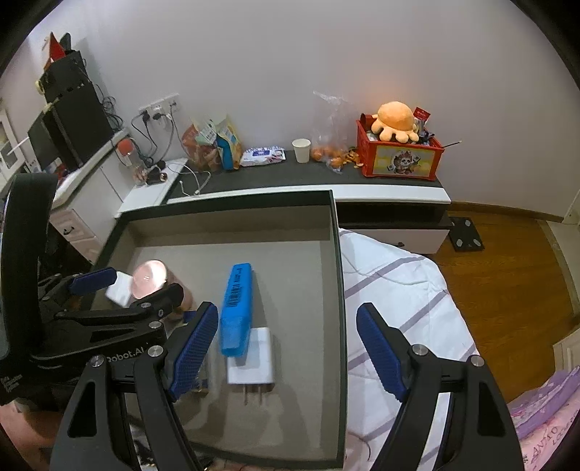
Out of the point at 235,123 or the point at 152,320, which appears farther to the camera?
the point at 235,123

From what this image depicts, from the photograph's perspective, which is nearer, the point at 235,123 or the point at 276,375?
the point at 276,375

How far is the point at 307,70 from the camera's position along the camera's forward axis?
66.2 centimetres

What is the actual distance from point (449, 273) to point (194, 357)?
4.004ft

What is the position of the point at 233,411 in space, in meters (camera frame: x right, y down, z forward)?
(-0.045, 0.140, 0.152)

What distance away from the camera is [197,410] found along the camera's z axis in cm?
15.2

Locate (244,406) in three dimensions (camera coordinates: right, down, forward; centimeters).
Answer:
(-3.5, 13.5, 15.4)

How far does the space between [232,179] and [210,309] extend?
855 mm

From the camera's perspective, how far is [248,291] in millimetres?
193

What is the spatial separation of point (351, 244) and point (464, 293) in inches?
41.37

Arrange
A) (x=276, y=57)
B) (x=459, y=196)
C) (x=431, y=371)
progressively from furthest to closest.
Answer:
(x=459, y=196) → (x=276, y=57) → (x=431, y=371)

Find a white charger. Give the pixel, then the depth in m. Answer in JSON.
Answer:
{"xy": [251, 358], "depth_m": 0.161}

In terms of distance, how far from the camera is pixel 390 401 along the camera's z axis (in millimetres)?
140

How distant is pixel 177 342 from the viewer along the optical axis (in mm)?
78

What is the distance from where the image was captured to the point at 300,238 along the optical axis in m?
0.250

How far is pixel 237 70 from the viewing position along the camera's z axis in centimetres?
67.1

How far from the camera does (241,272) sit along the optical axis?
0.214 meters
